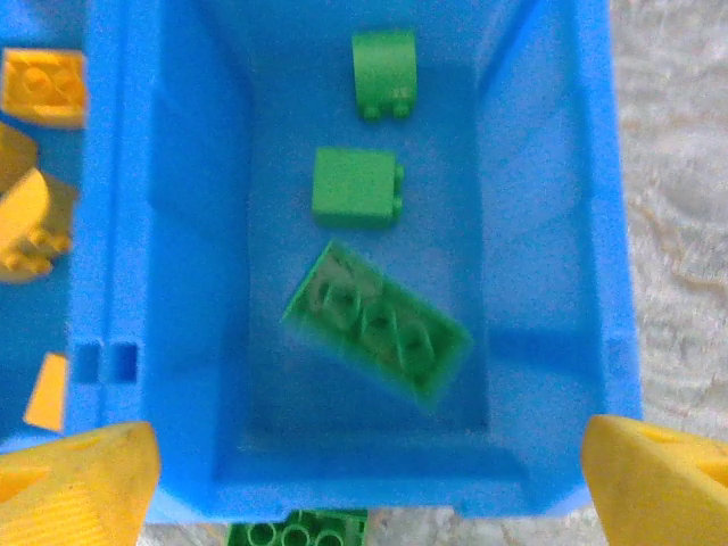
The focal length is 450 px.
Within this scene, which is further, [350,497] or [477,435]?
[477,435]

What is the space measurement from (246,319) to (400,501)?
0.114 meters

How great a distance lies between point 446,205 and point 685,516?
0.624 feet

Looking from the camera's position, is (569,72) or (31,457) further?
(569,72)

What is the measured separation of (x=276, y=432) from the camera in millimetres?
225

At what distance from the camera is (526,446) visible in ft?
0.588

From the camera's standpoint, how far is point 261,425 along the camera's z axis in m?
0.226

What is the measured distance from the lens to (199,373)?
165 mm

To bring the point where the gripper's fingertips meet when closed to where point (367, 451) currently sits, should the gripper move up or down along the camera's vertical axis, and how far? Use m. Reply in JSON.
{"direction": "down", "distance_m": 0.048}

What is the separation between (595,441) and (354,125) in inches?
7.98

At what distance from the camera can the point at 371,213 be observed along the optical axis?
0.215 m

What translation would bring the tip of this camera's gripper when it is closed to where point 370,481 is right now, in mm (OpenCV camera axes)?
(1, 48, 83)

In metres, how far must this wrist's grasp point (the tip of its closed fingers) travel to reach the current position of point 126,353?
0.078

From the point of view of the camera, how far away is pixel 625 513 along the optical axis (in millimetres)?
80

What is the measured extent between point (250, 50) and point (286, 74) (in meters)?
0.023

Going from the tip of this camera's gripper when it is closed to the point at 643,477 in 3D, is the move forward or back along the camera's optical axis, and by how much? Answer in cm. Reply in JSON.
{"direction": "back", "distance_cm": 1.9}

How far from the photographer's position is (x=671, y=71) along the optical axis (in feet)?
0.841

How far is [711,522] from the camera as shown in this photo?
6.1 centimetres

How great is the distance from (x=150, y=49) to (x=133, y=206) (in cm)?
5.0

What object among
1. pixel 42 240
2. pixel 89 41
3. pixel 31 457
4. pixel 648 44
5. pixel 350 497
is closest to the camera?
pixel 31 457

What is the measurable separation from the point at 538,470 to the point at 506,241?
96mm

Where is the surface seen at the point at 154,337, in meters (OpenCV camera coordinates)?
(-0.063, 0.019, 0.131)

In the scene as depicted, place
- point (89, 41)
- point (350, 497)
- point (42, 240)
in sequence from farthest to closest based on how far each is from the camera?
point (42, 240) > point (350, 497) > point (89, 41)

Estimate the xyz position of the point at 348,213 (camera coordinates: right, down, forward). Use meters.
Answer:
(-0.008, -0.029, 0.216)

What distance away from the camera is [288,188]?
0.242 meters

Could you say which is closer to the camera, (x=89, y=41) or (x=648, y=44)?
(x=89, y=41)

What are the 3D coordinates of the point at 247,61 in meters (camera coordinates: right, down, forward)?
(-0.063, -0.112, 0.234)
